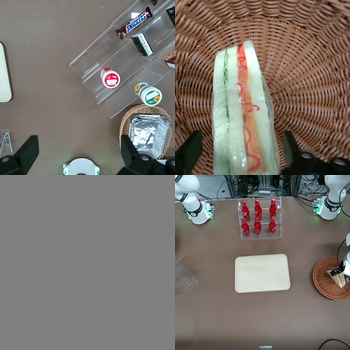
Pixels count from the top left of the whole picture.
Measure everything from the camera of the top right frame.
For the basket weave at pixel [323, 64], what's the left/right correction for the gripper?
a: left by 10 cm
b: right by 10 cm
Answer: b
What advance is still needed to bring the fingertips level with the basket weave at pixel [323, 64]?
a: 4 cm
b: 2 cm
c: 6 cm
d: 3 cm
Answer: c
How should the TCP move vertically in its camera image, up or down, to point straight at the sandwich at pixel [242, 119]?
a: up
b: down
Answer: a
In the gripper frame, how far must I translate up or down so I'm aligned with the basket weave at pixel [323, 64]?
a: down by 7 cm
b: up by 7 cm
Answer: b
